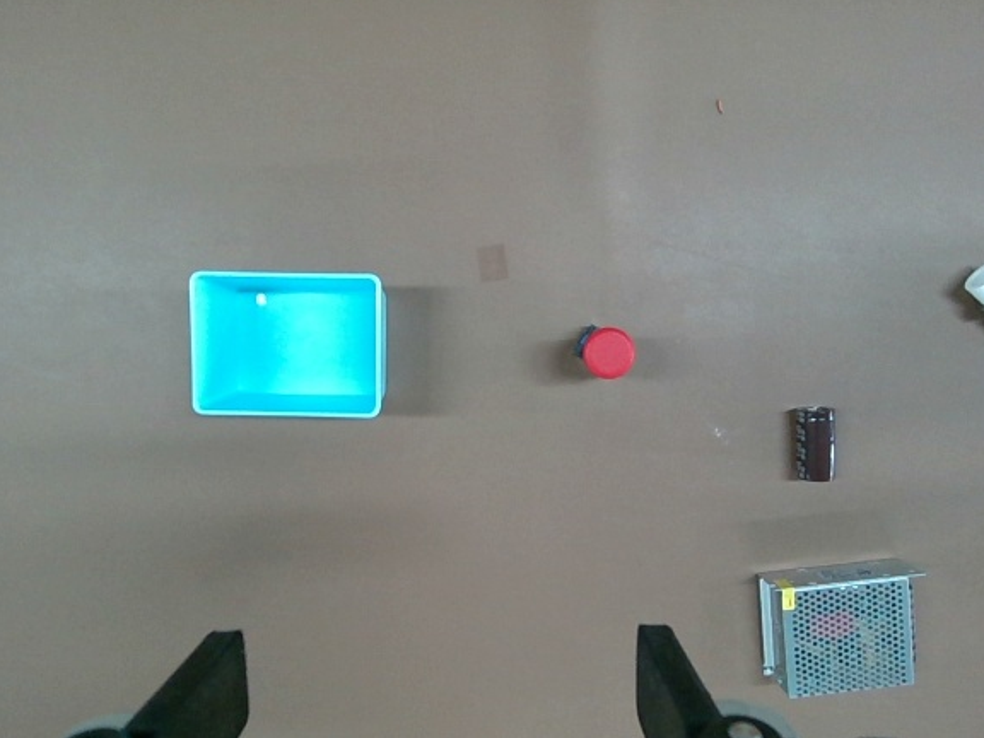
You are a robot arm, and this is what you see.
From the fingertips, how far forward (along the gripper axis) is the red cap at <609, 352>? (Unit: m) 0.336 m in the pointing direction.
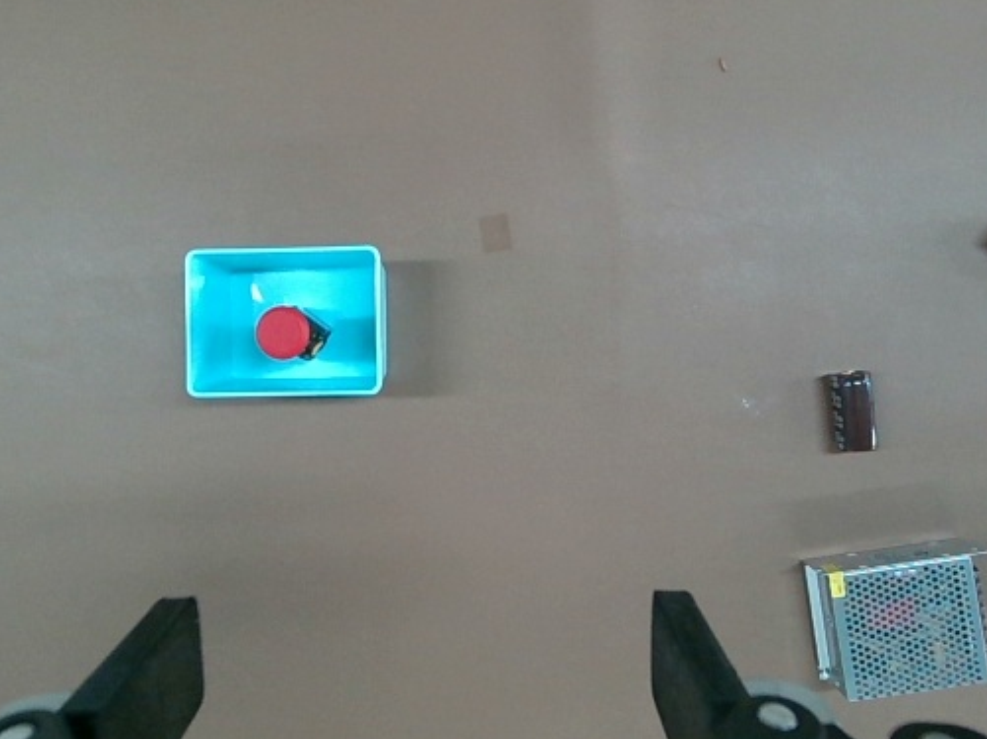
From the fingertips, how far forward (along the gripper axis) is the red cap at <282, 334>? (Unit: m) 0.385 m in the pointing direction.
